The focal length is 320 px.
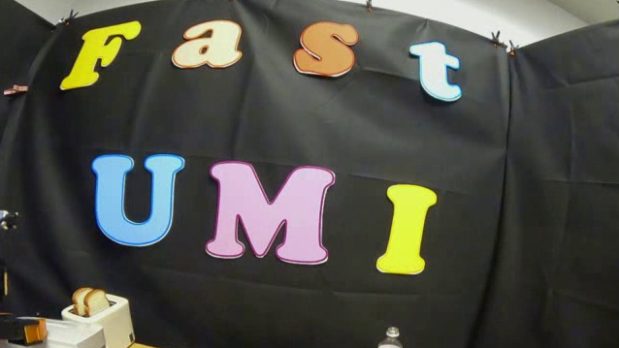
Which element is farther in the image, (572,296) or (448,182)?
(448,182)

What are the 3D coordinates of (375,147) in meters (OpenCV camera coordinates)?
(0.200, -0.094, 0.936)

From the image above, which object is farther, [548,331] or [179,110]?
[179,110]

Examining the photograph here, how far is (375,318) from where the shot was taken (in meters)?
0.841

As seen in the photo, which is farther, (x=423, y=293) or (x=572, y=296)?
(x=423, y=293)

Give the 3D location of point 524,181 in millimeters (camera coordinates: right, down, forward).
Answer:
(721, -1, 877)

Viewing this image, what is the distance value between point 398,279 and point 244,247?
18.73 inches

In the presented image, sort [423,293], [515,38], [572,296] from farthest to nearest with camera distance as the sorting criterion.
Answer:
[515,38]
[423,293]
[572,296]

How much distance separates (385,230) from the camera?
89.2 cm

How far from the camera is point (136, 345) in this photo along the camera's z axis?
698 mm

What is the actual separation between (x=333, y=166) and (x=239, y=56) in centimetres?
52.6

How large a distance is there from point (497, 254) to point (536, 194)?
269 millimetres

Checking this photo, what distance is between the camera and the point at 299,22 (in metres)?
1.004

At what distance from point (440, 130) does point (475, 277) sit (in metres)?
0.578

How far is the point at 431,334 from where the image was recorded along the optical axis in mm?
838

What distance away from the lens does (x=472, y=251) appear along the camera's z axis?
2.938 ft

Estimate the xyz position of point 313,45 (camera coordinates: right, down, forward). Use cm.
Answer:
(0.5, -50.9, 99.5)

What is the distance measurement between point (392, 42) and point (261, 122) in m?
0.577

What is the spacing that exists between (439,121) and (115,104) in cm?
110.1

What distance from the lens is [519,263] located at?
792 mm

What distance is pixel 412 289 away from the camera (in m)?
0.863

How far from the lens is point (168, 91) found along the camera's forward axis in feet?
3.065

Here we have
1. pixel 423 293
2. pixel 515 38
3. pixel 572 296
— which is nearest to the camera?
pixel 572 296
